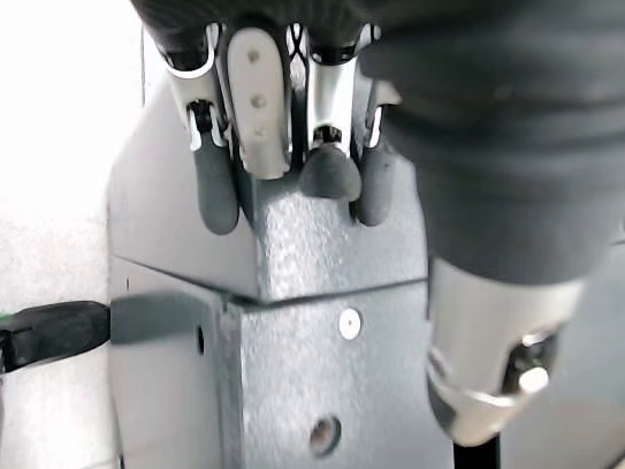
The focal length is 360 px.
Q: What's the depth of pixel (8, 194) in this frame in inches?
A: 18.1 inches
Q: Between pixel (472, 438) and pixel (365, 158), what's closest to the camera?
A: pixel (472, 438)
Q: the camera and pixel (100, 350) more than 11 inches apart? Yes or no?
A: yes
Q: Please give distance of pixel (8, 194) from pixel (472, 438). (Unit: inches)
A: 22.9 inches
